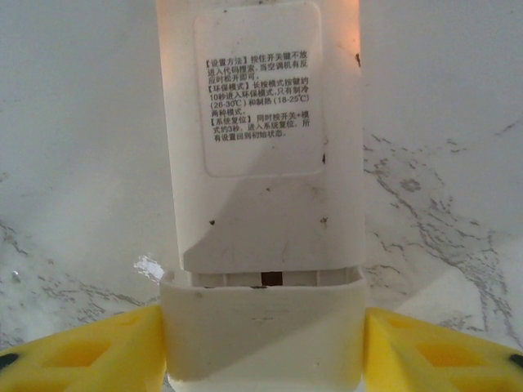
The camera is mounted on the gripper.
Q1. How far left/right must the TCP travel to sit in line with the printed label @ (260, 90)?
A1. left 0.1 centimetres

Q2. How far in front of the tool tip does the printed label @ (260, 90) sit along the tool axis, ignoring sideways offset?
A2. 1.6 centimetres

